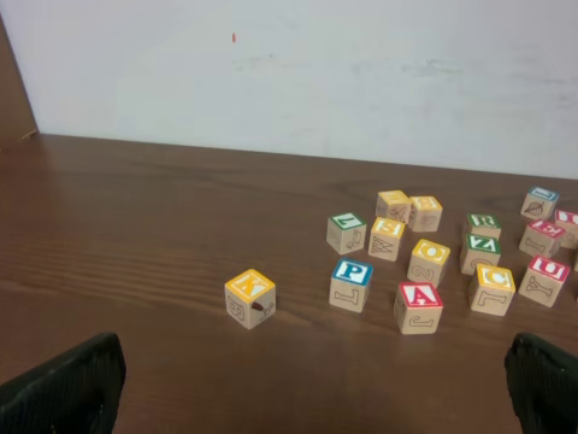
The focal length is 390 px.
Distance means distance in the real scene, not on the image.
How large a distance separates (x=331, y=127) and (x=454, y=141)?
0.610ft

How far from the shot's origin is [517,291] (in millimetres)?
354

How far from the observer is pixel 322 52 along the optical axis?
543mm

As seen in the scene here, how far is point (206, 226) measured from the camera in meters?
0.442

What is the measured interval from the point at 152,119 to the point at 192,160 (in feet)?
0.366

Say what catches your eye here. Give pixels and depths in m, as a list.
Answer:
- white wall [346, 60]: 0.542 m

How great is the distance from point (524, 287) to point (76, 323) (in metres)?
0.386

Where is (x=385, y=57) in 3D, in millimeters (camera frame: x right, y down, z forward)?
(134, -220, 531)

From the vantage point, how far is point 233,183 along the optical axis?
53.5cm

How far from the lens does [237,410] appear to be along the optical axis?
0.256m

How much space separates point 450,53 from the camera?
0.514m

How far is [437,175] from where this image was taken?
0.569m

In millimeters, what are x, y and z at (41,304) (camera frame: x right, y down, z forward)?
(-206, 73, 337)

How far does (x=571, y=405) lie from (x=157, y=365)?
27.2cm

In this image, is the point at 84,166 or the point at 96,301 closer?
the point at 96,301

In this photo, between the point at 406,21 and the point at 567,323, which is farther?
the point at 406,21

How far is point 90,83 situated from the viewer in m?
0.626
